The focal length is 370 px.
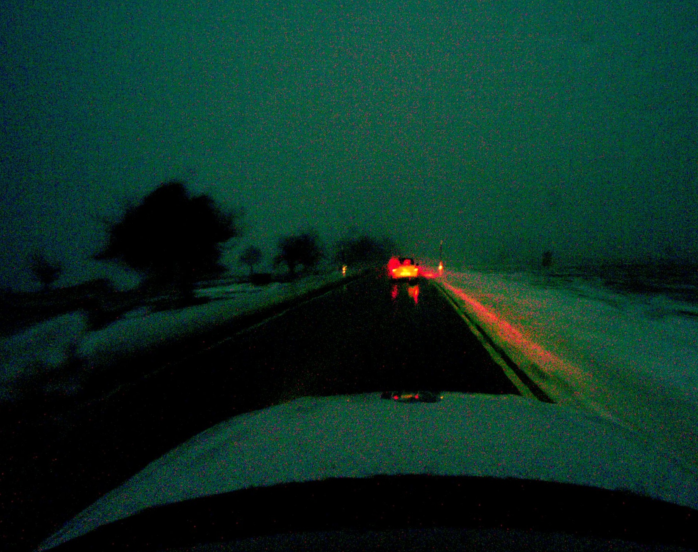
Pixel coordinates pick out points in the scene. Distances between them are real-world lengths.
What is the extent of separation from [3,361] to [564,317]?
10709 mm

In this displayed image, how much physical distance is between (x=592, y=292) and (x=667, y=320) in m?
6.30

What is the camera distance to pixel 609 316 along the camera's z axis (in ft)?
26.3

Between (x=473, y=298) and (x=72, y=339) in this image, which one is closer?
(x=72, y=339)

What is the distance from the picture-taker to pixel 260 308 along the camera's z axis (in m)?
10.7

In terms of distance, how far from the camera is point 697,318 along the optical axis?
23.5 feet

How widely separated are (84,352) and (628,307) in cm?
1220

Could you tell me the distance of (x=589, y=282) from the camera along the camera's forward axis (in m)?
17.3

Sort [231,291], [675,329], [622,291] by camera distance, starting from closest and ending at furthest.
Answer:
[675,329] → [622,291] → [231,291]

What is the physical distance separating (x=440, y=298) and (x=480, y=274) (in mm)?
16896

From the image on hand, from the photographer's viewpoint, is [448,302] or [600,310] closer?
[600,310]

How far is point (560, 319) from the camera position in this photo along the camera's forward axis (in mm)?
7865

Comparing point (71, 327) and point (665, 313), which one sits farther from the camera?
point (71, 327)

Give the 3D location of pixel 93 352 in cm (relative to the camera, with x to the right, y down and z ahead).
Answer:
(-378, 111, 638)

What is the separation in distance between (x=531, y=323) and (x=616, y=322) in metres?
2.14

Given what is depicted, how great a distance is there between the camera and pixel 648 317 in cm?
767

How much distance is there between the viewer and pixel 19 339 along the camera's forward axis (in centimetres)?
1036

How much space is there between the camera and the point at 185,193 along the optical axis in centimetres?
1419

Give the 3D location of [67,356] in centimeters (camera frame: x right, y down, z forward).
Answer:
(-428, 119, 661)

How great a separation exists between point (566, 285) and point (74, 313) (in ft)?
64.0

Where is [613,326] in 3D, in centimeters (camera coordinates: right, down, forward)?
(539, 103, 680)

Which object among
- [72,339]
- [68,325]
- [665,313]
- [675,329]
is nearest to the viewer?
[675,329]

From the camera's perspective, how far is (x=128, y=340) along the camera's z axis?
25.1 ft
